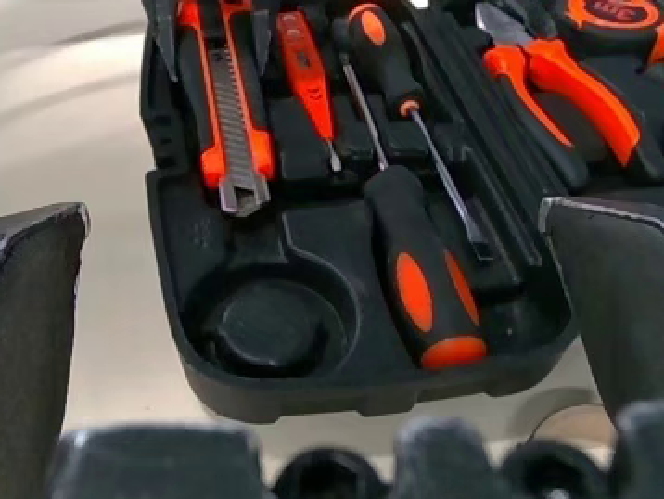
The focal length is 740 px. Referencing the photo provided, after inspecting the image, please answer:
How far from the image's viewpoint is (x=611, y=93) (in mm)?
332

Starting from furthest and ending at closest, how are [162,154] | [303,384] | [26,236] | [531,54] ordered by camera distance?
1. [531,54]
2. [162,154]
3. [303,384]
4. [26,236]

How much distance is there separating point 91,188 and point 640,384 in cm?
26.4

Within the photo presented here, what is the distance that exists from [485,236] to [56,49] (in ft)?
0.812

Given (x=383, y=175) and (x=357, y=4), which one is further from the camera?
(x=357, y=4)

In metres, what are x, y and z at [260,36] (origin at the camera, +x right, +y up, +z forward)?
(-0.032, 0.098, 0.328)

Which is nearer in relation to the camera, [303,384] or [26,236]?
[26,236]

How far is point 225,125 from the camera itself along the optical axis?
0.962 feet

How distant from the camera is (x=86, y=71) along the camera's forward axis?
363 millimetres

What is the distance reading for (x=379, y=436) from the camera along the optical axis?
0.238 metres

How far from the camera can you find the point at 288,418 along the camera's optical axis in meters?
0.240

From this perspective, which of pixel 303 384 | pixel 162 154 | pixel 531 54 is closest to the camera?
pixel 303 384

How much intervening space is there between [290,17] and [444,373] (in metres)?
0.213

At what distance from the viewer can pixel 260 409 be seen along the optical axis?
0.744 ft

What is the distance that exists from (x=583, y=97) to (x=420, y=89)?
0.238 ft

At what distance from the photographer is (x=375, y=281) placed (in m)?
0.256

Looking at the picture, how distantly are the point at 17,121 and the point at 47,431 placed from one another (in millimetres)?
296

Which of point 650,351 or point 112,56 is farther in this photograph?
point 112,56

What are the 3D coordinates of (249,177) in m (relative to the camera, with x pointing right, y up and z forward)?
(-0.031, 0.028, 0.276)

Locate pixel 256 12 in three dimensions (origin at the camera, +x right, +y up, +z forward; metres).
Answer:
(-0.034, 0.109, 0.329)

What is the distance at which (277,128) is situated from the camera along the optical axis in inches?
12.28

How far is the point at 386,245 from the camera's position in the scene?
0.885 feet

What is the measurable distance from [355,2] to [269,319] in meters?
0.210
